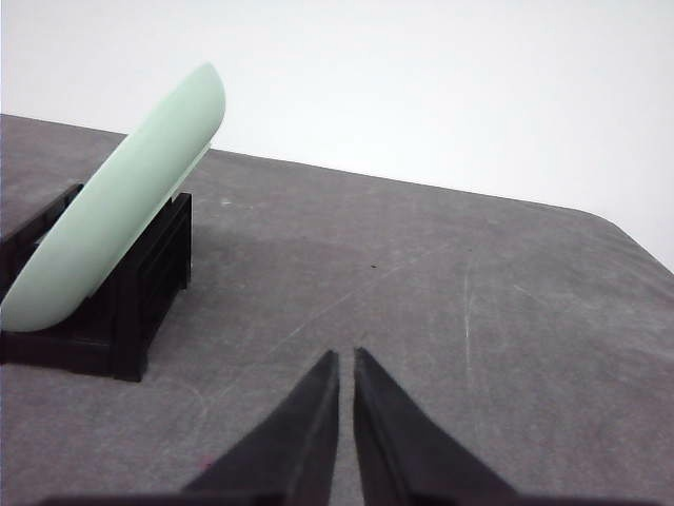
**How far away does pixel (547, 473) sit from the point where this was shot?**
0.282m

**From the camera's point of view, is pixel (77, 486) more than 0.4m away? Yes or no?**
no

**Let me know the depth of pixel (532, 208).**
0.728m

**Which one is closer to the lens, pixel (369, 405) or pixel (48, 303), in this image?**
pixel (369, 405)

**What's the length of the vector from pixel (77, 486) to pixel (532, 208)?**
0.672m

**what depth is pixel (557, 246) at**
0.605m

